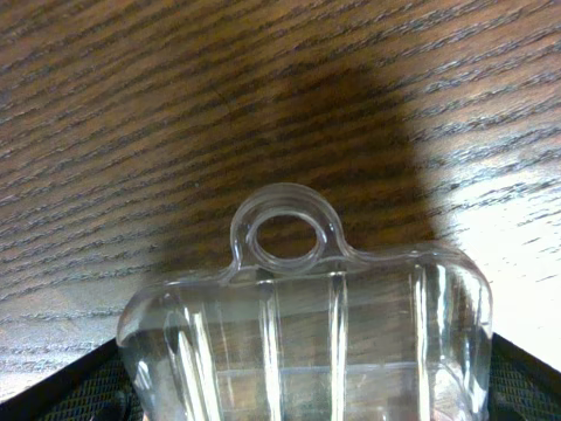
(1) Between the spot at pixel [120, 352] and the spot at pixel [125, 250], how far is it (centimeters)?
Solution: 2.1 centimeters
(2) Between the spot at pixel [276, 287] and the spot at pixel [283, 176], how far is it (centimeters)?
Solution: 2.1 centimeters
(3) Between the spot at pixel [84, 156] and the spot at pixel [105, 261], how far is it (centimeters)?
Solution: 2.3 centimeters
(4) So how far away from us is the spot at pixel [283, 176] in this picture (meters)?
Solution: 0.073 meters
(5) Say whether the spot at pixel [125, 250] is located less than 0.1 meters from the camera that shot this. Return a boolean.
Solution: true
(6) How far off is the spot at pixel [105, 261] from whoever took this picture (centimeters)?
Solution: 8.4 centimeters
